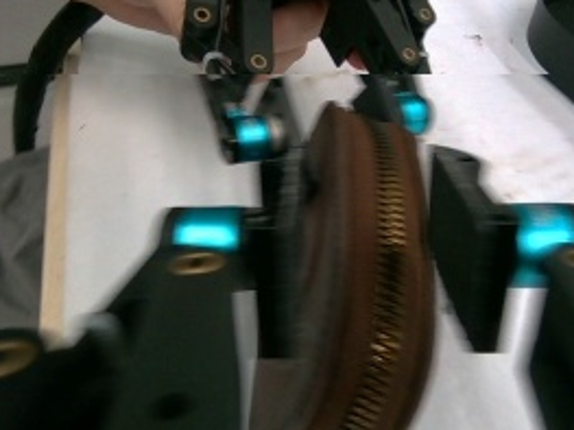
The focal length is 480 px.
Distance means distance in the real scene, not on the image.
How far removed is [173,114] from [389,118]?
16.2 centimetres

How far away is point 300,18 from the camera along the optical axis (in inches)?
7.84

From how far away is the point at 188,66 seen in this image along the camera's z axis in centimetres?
31.2

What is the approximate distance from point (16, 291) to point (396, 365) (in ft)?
1.05

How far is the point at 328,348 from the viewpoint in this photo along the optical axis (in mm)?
94

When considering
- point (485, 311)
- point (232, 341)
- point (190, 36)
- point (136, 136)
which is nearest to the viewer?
point (232, 341)

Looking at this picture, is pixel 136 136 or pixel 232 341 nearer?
pixel 232 341

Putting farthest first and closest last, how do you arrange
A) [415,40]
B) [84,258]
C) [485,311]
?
1. [84,258]
2. [415,40]
3. [485,311]

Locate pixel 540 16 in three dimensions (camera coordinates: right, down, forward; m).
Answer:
(0.153, -0.120, 0.273)

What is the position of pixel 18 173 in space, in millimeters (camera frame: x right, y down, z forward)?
(-221, -34, 410)

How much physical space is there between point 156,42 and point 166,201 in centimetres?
15.2

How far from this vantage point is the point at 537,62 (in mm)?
283

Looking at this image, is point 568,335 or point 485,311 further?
point 485,311

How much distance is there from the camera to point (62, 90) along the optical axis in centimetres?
30.4

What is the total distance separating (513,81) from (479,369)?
191 millimetres

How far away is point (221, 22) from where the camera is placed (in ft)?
0.52

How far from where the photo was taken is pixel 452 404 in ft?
0.54

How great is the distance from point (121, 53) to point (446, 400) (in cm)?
29.0

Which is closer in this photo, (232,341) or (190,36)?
(232,341)

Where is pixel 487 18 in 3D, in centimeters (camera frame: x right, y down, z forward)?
(14.5, -14.2, 33.0)

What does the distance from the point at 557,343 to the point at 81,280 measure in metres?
0.19

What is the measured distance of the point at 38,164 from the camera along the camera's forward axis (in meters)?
0.41

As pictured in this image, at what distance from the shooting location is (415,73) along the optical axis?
0.18 m
